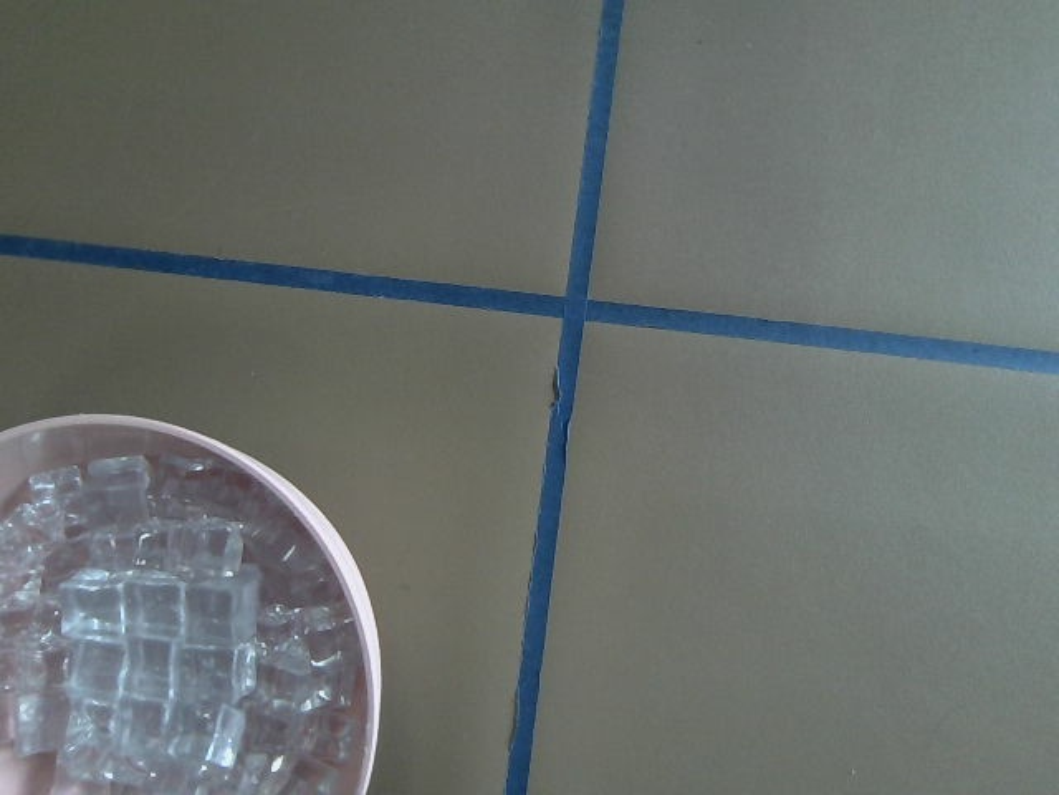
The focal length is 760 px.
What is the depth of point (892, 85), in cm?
35.9
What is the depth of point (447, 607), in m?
0.361
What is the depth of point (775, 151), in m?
0.360
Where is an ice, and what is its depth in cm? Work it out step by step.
Location: (90, 597)
Edges: (91, 570), (91, 636)
Size in pixels = 636 - 570 = 66 px
True size ~ 2.6 cm
Distance = focal length * true size / size in pixels = 760 * 2.6 / 66 = 29.9 cm
